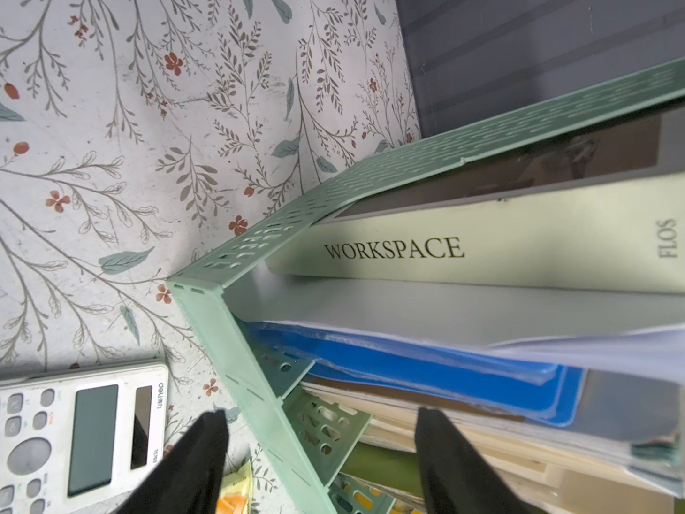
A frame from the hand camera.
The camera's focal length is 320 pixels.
Input: How far in front of the end effector tip, along its axis, is the white calculator, in centimetres?
Output: 4.3 centimetres.
Input: Compute the x-y correction (end-effector frame, no approach) needed to point the gripper at the white calculator. [centimetres]
Output: Left by 17.2 centimetres, down by 8.4 centimetres.
Input: How big is the sideways gap from the hand to the mint green file organiser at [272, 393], and which way, in centimetres?
Output: Left by 2.8 centimetres.
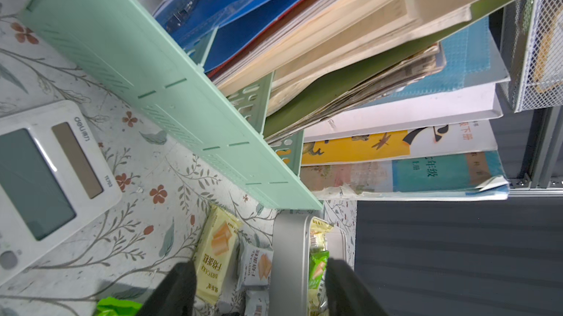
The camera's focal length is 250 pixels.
Input: How far in front of the end effector tip, along its axis, is the small white packet at [256, 257], in centimetres?
Output: 14.7 centimetres.
Input: Compute the x-y correction (end-effector frame, no approach) needed to point the gripper at the white calculator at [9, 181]. [centimetres]
Output: Left by 13.8 centimetres, up by 0.3 centimetres.
Input: How big is the sideways gap from the hand to the green packet at [317, 257], and which way, in centimetres?
Output: Right by 10.1 centimetres.
